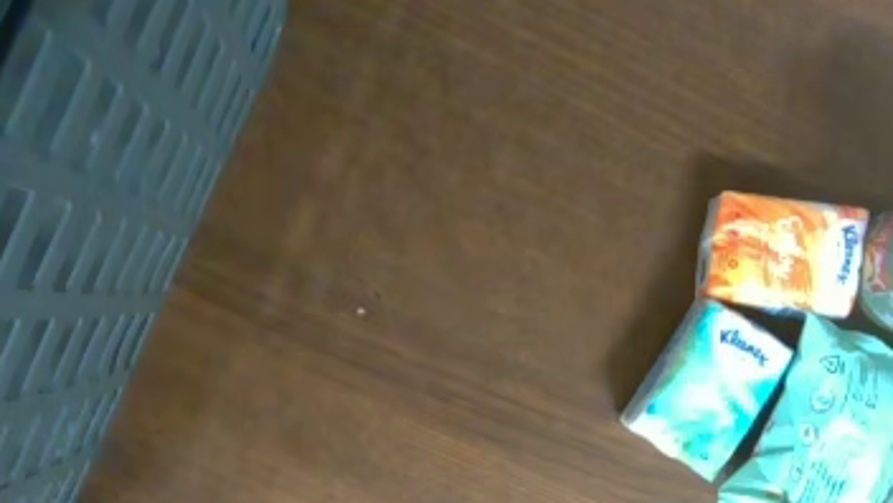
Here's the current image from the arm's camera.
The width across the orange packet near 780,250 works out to 5 cm.
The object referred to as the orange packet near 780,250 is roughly 8 cm long.
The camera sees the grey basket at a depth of 21 cm.
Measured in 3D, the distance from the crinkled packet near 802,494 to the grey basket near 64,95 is 33 cm.
